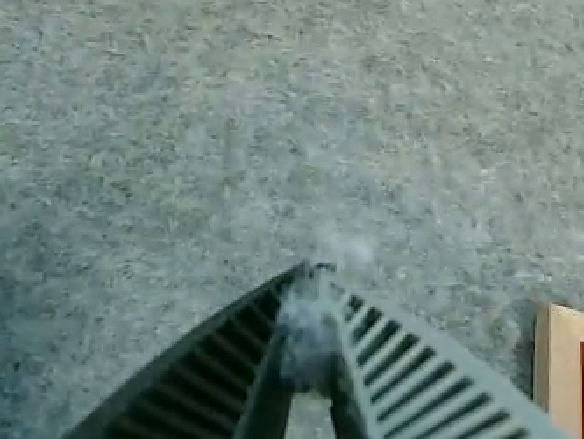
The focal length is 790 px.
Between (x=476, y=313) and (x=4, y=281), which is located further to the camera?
(x=476, y=313)

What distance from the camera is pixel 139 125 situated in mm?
237

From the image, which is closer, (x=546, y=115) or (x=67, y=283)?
(x=67, y=283)

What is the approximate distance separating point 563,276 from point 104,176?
141 mm

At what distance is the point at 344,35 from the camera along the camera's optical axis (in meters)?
0.278

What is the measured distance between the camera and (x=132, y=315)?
0.205m

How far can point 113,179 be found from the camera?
0.226 metres

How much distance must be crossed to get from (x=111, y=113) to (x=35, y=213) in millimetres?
40

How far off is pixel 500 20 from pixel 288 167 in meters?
0.124

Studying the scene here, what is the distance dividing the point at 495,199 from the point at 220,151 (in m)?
0.090

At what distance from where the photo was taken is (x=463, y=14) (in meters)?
0.301

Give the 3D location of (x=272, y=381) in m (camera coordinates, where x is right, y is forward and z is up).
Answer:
(-0.003, 0.110, -0.022)

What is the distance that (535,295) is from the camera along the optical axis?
236 mm

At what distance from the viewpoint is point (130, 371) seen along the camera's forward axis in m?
0.197

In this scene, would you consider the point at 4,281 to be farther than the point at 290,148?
No

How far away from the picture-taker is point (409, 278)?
9.03 inches

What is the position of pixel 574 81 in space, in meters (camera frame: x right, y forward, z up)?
(0.109, 0.296, 0.053)

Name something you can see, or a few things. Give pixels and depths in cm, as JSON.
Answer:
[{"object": "tray", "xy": [553, 359], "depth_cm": 21.5}]
